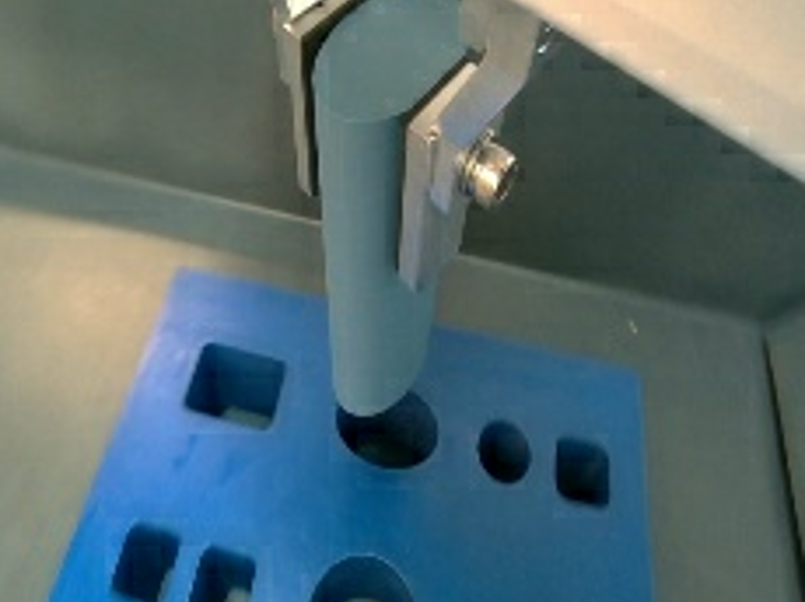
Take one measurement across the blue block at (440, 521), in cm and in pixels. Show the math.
Real size ≈ 23.3 cm
Endpoints: (82, 521), (645, 521)
Size in pixels = 645 - 82 = 563 px
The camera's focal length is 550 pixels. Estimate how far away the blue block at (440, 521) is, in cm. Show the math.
Depth = focal length × real size / size in pixels = 550 × 23.3 / 563 = 22.8 cm
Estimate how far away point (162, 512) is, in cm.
22.8
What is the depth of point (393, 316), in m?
0.152
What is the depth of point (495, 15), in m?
0.096
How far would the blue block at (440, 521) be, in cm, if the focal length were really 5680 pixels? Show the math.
Depth = focal length × real size / size in pixels = 5680 × 23.3 / 563 = 235.1 cm
